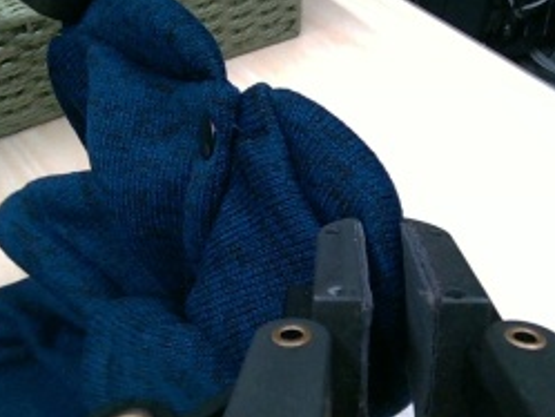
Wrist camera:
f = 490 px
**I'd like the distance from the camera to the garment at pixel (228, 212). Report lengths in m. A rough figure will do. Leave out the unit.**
0.12

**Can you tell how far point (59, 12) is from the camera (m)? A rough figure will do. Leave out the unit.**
0.15

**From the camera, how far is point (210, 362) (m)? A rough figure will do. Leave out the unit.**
0.11

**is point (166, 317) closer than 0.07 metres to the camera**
Nope.

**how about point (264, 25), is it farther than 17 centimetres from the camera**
Yep.

